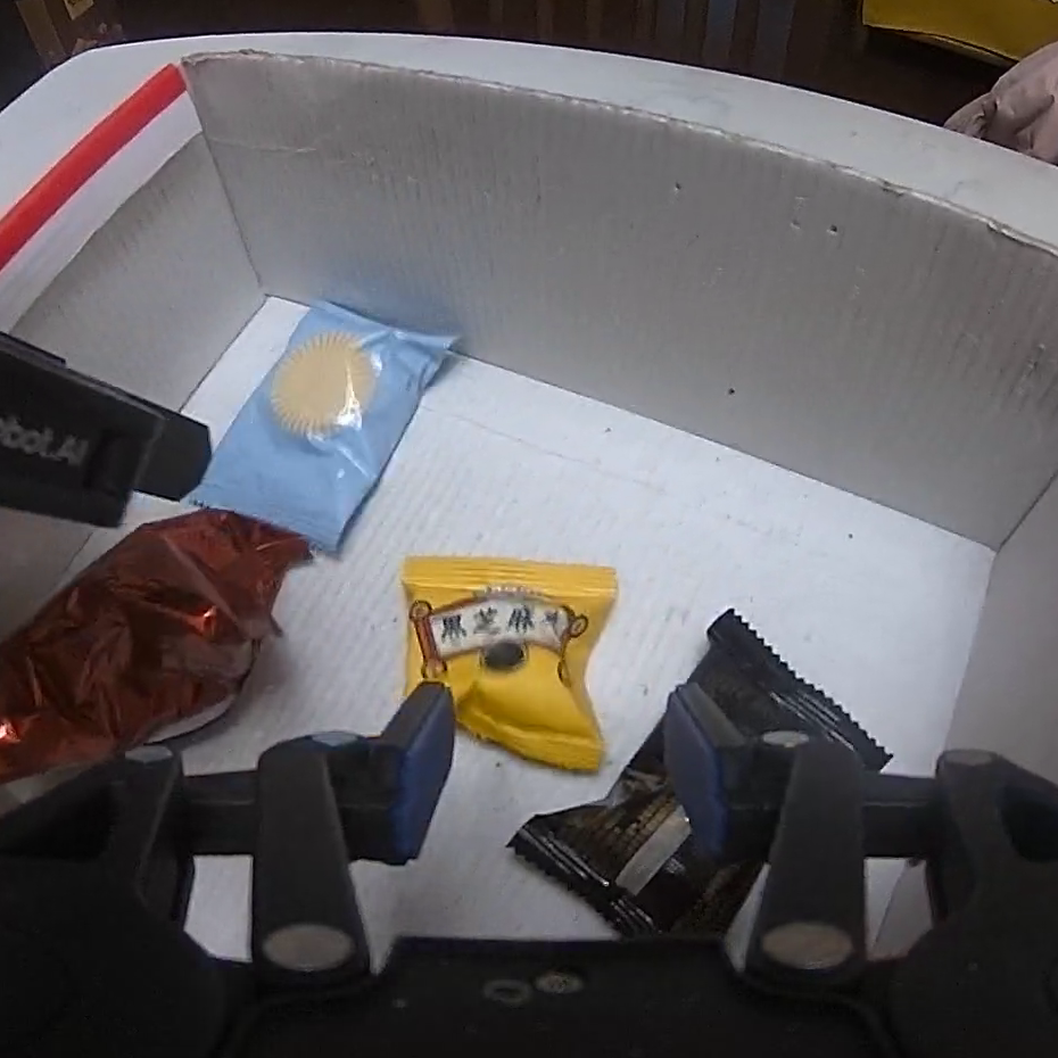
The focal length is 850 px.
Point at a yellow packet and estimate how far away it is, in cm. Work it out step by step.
Location: (507, 633)
Edges: (497, 743), (511, 561)
Apparent size = sqrt((511 - 497)^2 + (743 - 561)^2) = 183 px
True size: about 4.9 cm
Depth = focal length * true size / apparent size = 850 * 4.9 / 183 = 22.8 cm
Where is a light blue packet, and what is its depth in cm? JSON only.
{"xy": [305, 453], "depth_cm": 25.4}
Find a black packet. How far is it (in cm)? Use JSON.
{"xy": [627, 853], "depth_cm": 17.9}
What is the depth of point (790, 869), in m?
0.068
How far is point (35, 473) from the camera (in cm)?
9.7
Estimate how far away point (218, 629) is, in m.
0.177
